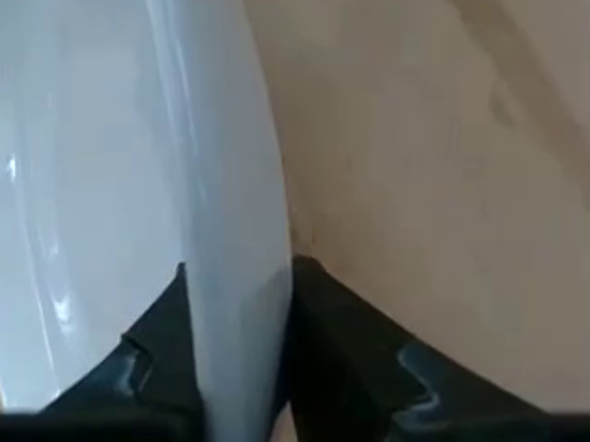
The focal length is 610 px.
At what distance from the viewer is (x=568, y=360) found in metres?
0.22

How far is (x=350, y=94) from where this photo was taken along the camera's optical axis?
252 millimetres

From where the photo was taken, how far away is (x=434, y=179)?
0.780ft

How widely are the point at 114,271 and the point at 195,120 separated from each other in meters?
0.09

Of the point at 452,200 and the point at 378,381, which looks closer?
the point at 378,381

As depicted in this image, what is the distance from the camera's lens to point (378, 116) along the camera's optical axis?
24.7 cm

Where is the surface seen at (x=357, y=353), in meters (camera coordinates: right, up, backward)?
(0.007, -0.015, -0.073)

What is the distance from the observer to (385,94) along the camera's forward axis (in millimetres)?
248

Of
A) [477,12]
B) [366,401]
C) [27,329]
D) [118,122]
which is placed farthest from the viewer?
[477,12]

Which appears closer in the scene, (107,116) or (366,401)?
(366,401)

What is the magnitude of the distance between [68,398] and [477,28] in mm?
226

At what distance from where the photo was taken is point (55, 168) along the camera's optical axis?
0.511 ft

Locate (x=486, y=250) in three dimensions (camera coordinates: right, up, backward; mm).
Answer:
(66, -10, -229)

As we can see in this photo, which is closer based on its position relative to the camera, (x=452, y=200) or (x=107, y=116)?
(x=107, y=116)

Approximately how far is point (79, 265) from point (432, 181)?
0.14 meters

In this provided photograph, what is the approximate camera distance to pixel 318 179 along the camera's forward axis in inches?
9.78

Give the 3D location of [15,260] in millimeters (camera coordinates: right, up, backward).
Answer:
(-81, -12, -166)

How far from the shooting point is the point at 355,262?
0.782ft

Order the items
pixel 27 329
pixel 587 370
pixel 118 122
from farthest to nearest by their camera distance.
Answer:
pixel 587 370 → pixel 27 329 → pixel 118 122

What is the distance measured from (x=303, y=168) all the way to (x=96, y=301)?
0.12 m

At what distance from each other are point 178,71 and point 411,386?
4.2 cm

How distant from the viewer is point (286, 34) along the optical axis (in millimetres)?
264

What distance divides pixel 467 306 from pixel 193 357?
0.569ft
